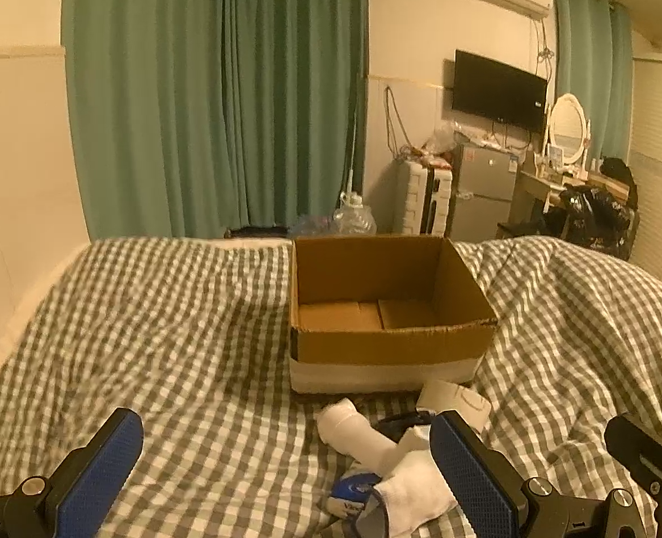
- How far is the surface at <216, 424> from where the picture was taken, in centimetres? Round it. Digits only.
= 28
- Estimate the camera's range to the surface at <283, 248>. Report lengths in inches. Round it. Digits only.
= 25
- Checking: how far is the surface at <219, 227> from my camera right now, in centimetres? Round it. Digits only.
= 208
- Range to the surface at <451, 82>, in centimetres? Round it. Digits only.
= 205
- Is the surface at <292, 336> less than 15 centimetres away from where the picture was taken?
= No
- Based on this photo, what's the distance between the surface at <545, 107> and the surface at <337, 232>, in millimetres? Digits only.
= 1856
